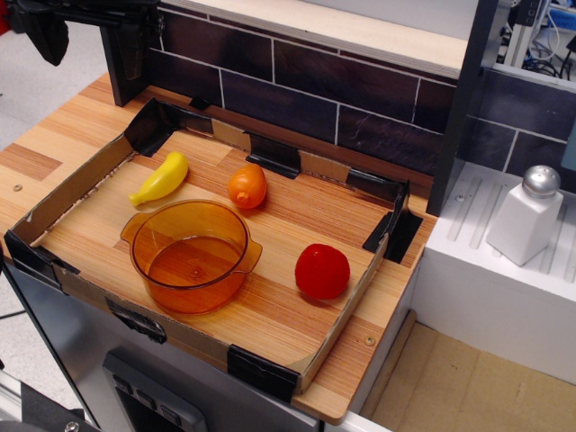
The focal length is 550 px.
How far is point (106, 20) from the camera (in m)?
0.348
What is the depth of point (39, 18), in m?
0.348
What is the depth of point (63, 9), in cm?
34.7
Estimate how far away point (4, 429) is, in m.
0.252
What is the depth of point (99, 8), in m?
0.350
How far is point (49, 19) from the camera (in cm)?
36.1
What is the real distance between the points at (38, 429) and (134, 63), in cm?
23.2
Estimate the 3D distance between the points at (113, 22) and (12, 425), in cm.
24.1
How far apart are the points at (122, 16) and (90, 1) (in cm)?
2.5
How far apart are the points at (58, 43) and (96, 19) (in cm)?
5.0
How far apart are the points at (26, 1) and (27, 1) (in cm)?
0.1
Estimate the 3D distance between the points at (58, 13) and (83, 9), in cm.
1.7
